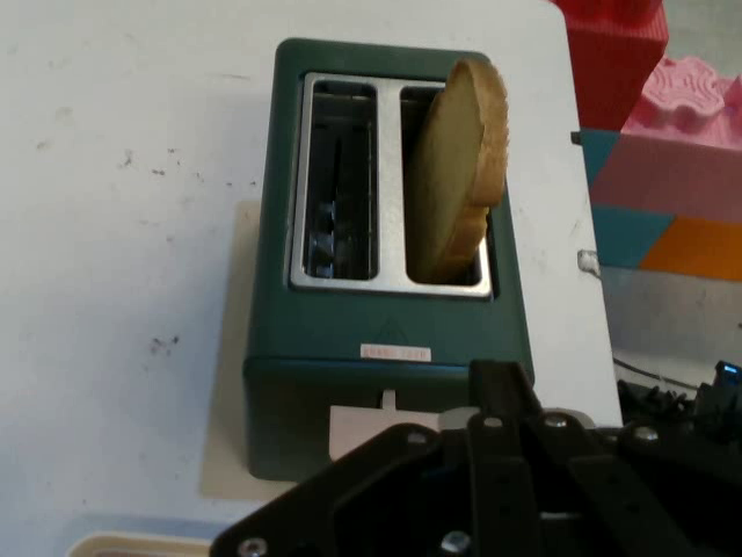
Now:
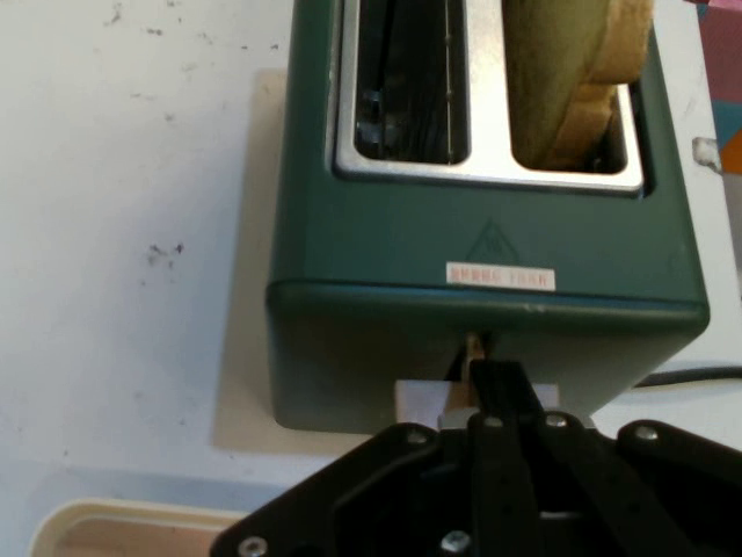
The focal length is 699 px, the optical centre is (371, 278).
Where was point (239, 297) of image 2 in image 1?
[222, 378]
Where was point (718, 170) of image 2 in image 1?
[598, 274]
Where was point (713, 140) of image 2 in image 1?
[594, 252]
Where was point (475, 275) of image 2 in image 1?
[379, 352]
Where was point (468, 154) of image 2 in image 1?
[377, 273]
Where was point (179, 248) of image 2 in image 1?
[175, 340]
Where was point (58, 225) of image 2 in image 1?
[81, 324]
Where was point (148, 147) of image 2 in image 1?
[153, 262]
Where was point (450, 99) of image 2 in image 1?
[370, 234]
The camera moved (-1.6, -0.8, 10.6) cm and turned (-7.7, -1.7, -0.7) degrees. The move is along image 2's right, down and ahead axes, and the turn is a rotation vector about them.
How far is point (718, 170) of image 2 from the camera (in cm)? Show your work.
In image 1: (598, 274)
Lens distortion: small
Corrected for the turn = (598, 274) rotated by (7.7, 1.7, 0.7) degrees = (624, 182)
Shift in x = 624 − 718 = -94 px
Pixels from centre = 624 − 371 = 253 px
Depth = (focal length × move right − pixels from centre × move ahead) / shift = (699 × (-1.6) − 253 × 10.6) / (-94) = (-1118.4 − 2681.8) / (-94) = -3800.2 / (-94) = 40.4 cm
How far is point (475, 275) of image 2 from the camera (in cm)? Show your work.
In image 1: (379, 352)
Lens distortion: small
Corrected for the turn = (379, 352) rotated by (7.7, 1.7, 0.7) degrees = (399, 258)
Shift in x = 399 − 475 = -76 px
Pixels from centre = 399 − 371 = 28 px
Depth = (focal length × move right − pixels from centre × move ahead) / shift = (699 × (-1.6) − 28 × 10.6) / (-76) = (-1118.4 − 296.8) / (-76) = -1415.2 / (-76) = 18.6 cm
